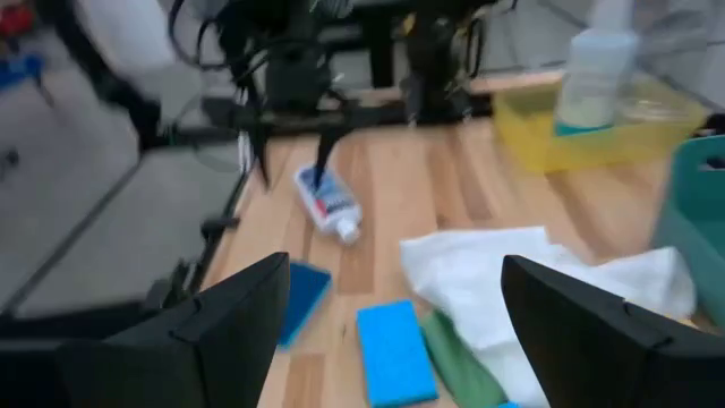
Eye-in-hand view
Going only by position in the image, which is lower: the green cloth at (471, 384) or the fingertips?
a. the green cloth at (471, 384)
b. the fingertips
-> a. the green cloth at (471, 384)
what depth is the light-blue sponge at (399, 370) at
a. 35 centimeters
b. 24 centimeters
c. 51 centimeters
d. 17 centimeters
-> a. 35 centimeters
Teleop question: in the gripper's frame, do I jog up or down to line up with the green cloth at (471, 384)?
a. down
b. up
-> a. down
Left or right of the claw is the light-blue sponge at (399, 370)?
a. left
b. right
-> b. right
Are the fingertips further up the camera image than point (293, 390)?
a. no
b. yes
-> b. yes
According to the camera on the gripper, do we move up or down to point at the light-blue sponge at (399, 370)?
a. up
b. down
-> b. down
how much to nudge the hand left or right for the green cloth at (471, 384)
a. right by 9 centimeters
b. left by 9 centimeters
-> a. right by 9 centimeters
